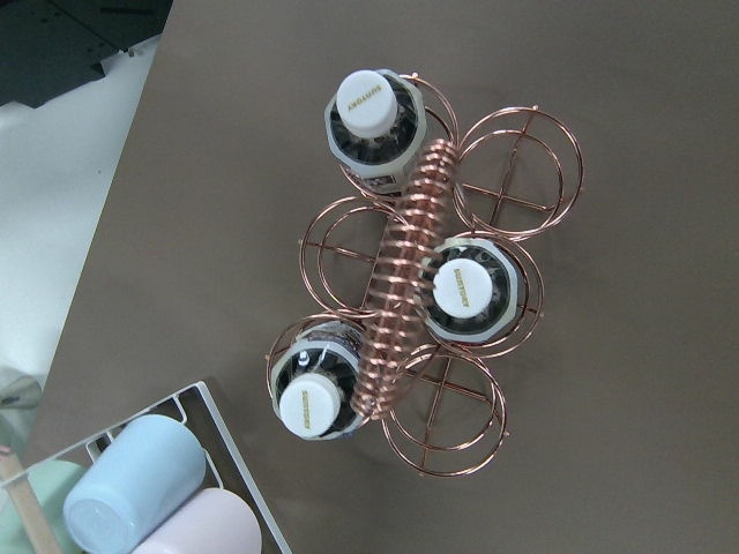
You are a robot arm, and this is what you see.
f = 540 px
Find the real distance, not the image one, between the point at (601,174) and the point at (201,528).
424 millimetres
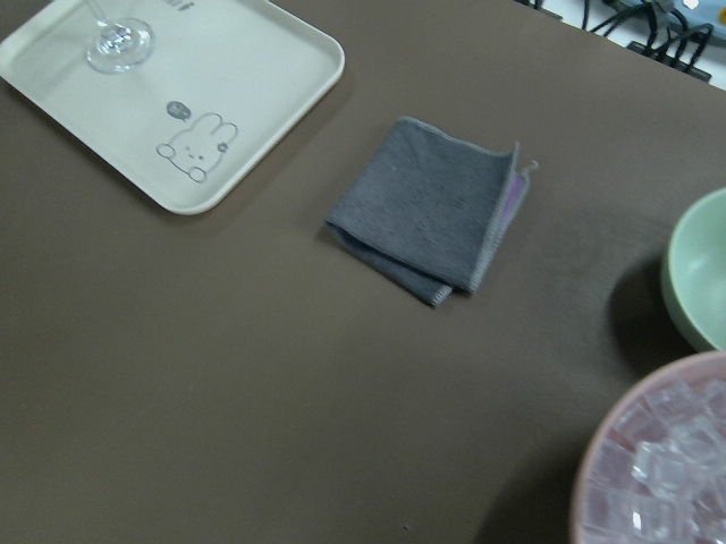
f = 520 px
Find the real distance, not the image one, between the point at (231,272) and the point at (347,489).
186 millimetres
